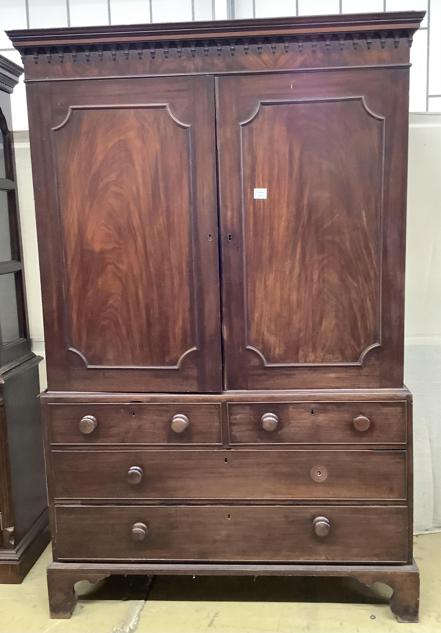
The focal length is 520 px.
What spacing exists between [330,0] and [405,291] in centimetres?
128

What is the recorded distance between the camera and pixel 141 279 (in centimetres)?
176

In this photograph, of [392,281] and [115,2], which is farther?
[115,2]

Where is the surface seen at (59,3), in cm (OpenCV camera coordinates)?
(-71, -138, 230)

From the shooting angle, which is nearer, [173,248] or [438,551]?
[173,248]

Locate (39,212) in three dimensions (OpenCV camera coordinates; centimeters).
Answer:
(-60, -35, 174)

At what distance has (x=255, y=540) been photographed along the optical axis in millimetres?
1826

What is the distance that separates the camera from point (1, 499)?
2.09 metres

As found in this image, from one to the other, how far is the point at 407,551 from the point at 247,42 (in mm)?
1749

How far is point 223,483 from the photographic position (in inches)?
71.5

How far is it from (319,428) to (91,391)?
0.80 m

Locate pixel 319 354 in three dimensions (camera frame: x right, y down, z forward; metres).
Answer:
(0.33, 0.13, 1.76)

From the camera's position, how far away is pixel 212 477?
5.96ft

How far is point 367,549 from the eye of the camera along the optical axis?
1.80m

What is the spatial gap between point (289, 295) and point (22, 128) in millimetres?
1501

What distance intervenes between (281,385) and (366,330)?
13.4 inches

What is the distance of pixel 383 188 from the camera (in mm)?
1661

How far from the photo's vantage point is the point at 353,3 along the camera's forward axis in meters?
2.21

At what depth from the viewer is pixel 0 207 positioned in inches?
84.6

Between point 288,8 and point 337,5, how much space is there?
0.68 ft

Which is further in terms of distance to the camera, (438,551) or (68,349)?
(438,551)
